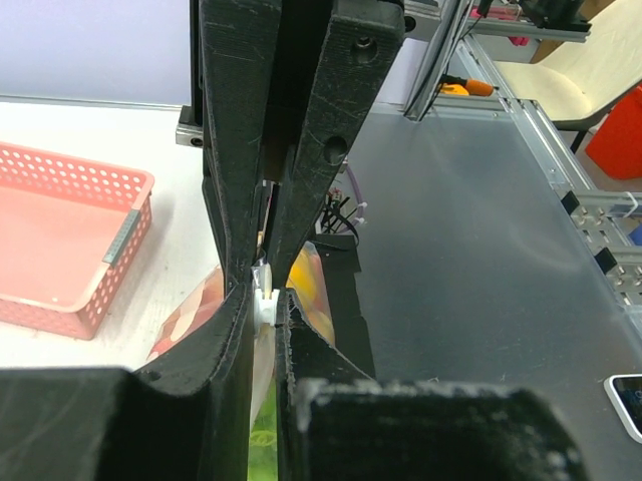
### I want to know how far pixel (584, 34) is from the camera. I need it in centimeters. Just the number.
125.4

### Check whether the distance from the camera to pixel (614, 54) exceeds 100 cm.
yes

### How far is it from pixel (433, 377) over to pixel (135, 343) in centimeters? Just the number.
34.7

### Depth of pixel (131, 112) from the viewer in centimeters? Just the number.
72.5

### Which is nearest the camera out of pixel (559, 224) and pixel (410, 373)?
pixel (410, 373)

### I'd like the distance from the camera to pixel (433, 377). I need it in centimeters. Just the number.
51.7

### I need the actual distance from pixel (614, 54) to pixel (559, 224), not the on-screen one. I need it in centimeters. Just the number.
139.0

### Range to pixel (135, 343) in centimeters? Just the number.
47.5

